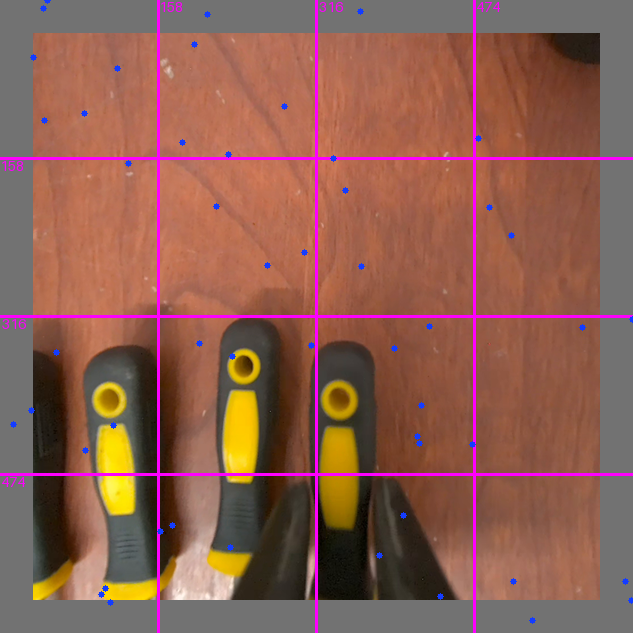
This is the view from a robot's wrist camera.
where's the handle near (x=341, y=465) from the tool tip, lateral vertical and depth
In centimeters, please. Left: 0.3 cm, up: 1.5 cm, back: 0.1 cm.
